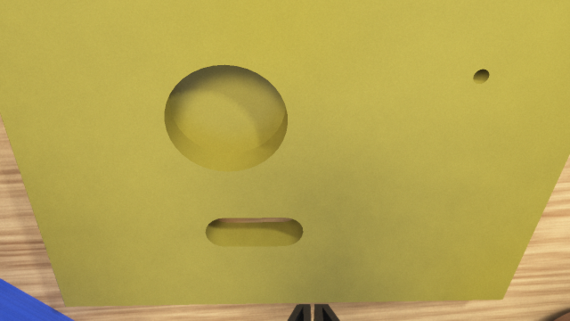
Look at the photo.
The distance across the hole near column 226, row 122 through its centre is 43 mm.
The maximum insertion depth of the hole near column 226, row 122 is 12 mm.
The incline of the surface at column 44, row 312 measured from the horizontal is 90 deg.
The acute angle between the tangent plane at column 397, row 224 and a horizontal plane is 0 deg.
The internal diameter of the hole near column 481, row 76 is 5 mm.
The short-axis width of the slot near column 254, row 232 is 16 mm.
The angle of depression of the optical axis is 55 deg.
